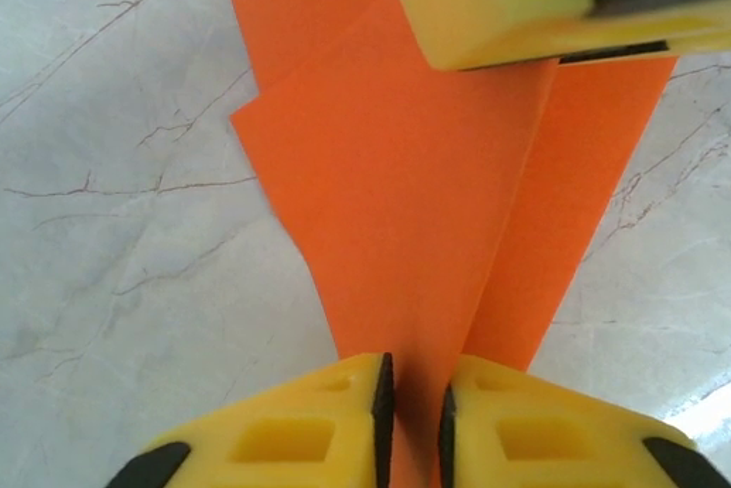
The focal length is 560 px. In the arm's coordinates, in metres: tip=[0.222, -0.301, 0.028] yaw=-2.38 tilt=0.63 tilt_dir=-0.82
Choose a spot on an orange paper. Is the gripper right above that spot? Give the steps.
Orange paper: at (440, 198)
Spot straight below the gripper: (413, 383)
Error right in the image: about 0.006 m
Error up in the image: about 0.032 m
Image right, in the arm's axes = (cos(yaw), sin(yaw)) = (cos(-2.38), sin(-2.38)) = (-0.724, -0.690)
Image up, in the arm's axes = (-sin(yaw), cos(yaw)) = (0.690, -0.724)
Move = error right * image right + error up * image up = 0.006 * (-0.724, -0.690) + 0.032 * (0.690, -0.724) = (0.018, -0.027) m
Goal = tip + move = (0.222, -0.301) + (0.018, -0.027) = (0.240, -0.328) m
Length of the move = sqrt(0.018^2 + (-0.027)^2) = 0.032 m
Lined up (within 0.02 m)? 0.032 >= 0.02, so no
